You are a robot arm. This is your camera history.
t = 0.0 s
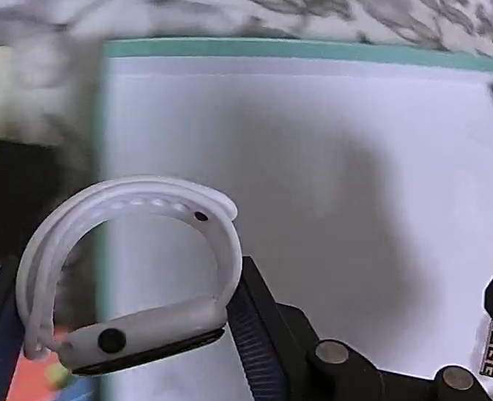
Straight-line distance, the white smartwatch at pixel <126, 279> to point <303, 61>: 14.6 cm.
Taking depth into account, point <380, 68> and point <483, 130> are 9.8 cm apart.
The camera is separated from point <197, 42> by 20.8 cm.
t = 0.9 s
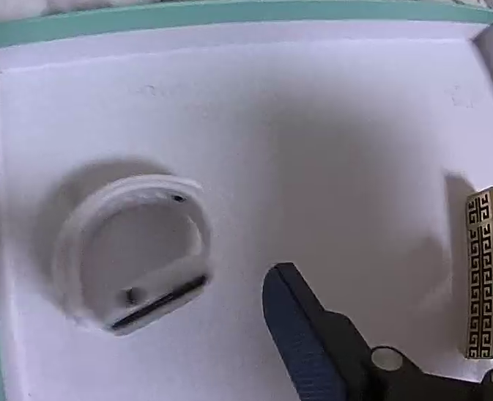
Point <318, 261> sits 18.3 cm from the camera.
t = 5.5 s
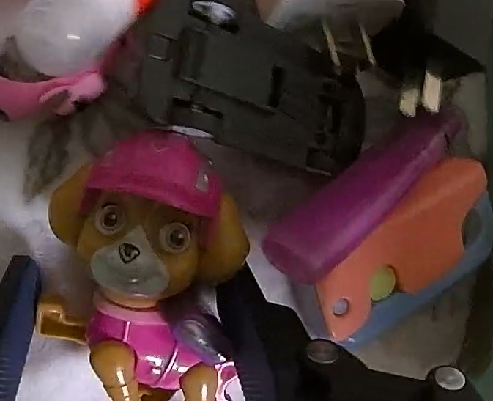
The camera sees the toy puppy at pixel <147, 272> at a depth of 9.3 cm.
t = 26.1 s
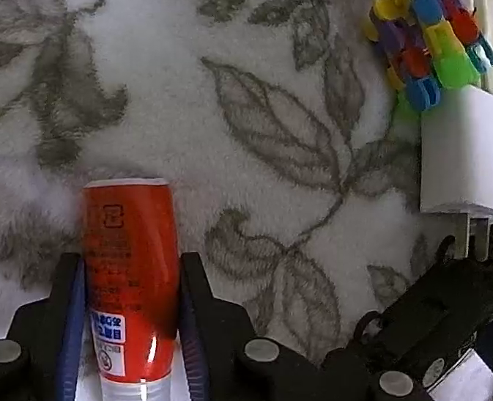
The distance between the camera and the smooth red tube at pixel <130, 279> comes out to 10.5 cm.
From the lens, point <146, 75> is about 12.8 cm away.
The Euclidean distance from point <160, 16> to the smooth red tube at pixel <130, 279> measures 8.1 cm.
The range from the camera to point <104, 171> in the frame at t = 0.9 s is 16.7 cm.
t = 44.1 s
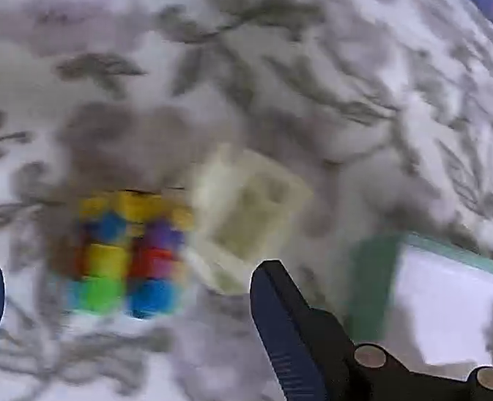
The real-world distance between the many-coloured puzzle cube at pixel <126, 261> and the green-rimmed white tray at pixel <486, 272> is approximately 23.3 cm.
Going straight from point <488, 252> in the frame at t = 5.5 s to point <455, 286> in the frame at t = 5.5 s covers 1.5 cm.
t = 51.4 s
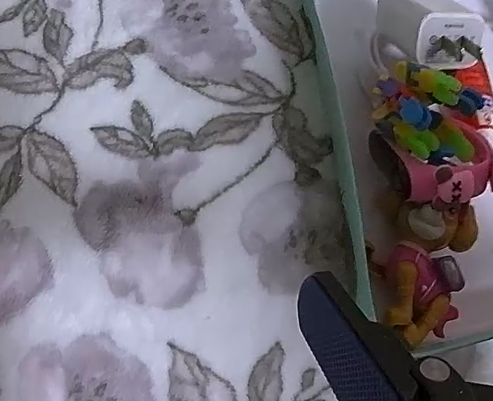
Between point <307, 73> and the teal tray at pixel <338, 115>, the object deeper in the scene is point <307, 73>.
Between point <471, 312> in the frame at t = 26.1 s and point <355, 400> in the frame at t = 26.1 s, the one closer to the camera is point <355, 400> in the frame at t = 26.1 s.
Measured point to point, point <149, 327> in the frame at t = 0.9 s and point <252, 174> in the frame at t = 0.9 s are 7.3 cm apart.
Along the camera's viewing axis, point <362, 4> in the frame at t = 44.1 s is 27.4 cm out.
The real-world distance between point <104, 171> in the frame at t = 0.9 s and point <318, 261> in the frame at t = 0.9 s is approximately 9.4 cm.
